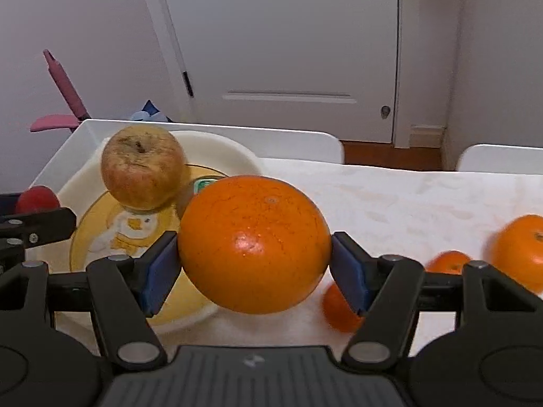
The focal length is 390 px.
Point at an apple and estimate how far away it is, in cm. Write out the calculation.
Position in the image: (142, 160)
Edge pixels: (115, 133), (170, 199)
Span in the image = √((170 - 115)² + (199 - 133)²) = 86 px
Real span ≈ 7.1 cm
Distance from the camera = focal length · real span / span in the image = 390 · 7.1 / 86 = 32.2 cm
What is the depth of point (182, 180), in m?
0.320
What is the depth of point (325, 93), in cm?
134.5
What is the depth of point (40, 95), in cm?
87.1
